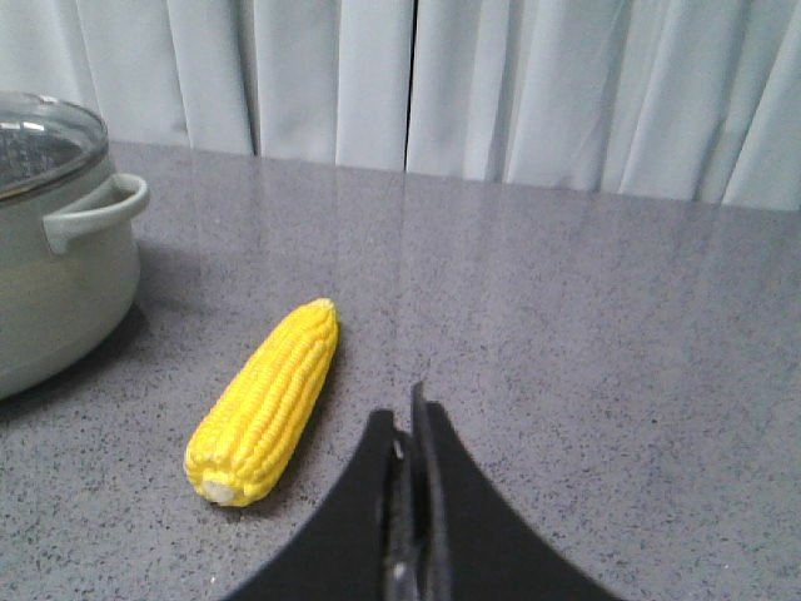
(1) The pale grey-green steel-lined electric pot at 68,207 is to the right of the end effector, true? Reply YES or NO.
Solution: NO
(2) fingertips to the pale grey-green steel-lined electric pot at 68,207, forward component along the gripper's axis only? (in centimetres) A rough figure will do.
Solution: 25
